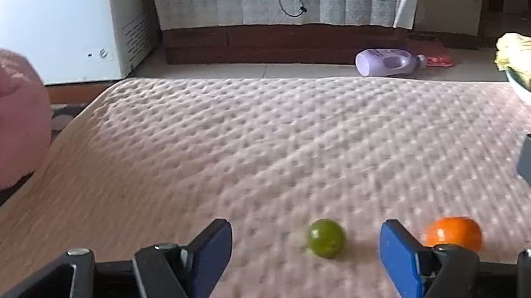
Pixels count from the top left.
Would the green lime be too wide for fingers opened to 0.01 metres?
yep
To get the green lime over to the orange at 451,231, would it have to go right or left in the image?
right
